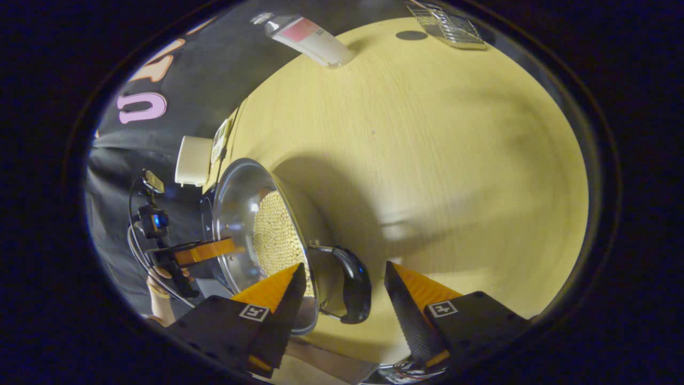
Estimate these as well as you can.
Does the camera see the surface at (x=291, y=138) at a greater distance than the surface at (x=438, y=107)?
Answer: Yep
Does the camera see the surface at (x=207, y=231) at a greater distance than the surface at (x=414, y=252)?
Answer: Yep
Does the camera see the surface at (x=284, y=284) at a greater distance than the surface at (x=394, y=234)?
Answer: Nope
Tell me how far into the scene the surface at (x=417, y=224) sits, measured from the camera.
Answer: 0.150 meters
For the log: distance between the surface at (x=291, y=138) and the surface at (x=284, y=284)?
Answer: 0.239 meters
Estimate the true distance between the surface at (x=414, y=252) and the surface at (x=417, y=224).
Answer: 0.032 meters
